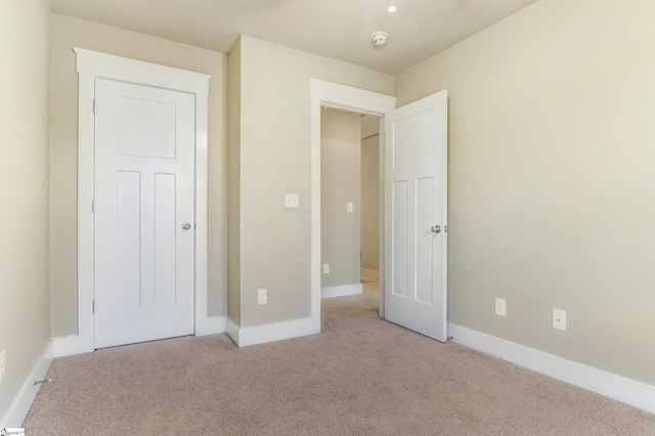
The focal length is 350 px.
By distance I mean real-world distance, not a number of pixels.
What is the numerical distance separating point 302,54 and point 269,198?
4.16ft

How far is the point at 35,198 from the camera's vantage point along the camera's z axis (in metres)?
1.99

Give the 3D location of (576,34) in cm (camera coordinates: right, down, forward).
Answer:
(148, -109, 207)

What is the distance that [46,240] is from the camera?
231cm

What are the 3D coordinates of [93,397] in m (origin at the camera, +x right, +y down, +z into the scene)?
(-1.26, 0.97, 1.88)

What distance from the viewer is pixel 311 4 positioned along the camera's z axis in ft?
7.57

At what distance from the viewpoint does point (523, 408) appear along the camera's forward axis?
1786 mm

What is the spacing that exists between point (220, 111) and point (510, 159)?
232 cm

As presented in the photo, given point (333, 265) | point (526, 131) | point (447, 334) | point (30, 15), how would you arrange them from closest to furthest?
1. point (30, 15)
2. point (526, 131)
3. point (447, 334)
4. point (333, 265)

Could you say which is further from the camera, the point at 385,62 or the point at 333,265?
the point at 333,265

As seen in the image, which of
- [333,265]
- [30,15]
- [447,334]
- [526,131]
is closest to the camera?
[30,15]

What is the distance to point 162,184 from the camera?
279 centimetres

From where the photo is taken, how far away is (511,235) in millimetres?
2414

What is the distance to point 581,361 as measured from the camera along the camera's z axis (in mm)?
2041

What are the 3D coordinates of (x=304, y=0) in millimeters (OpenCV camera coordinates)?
(-149, -1411, 2262)

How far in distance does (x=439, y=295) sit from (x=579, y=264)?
99 cm

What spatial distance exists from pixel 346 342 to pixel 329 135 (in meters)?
2.62

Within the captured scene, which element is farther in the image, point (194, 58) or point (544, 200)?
point (194, 58)

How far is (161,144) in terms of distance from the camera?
2777 millimetres

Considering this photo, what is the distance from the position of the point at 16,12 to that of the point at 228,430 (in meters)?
2.16

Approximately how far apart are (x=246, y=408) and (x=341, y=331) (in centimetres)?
135

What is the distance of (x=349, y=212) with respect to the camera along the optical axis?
4527 mm

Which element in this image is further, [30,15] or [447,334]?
[447,334]
